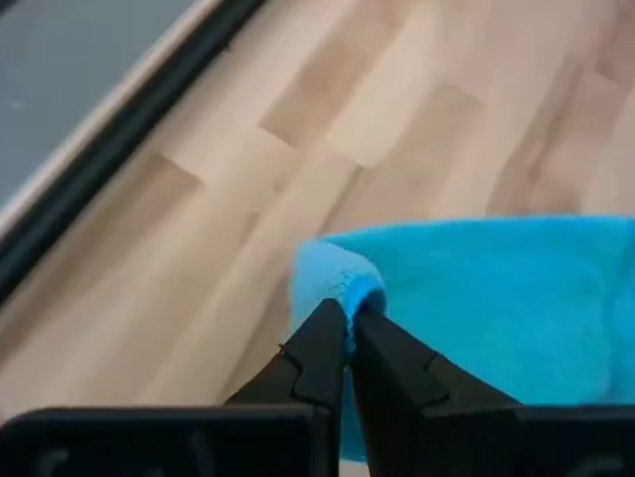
Need to know the nearer one: the spot at (496, 235) or the spot at (167, 376).
1: the spot at (167, 376)
2: the spot at (496, 235)
1
From the camera, how far is the spot at (508, 121)?
1: 31.6 cm
2: 17.9 cm
1
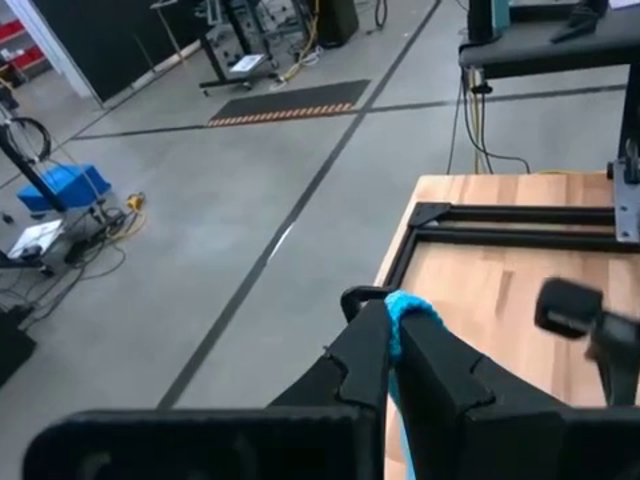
Need to know the nearer one: the spot at (275, 299) or the spot at (190, 83).
1: the spot at (275, 299)
2: the spot at (190, 83)
1
From the camera, how far is the spot at (290, 219)?
1: 1453.9 cm
2: 248.9 cm
3: 807.3 cm
4: 448.3 cm
2
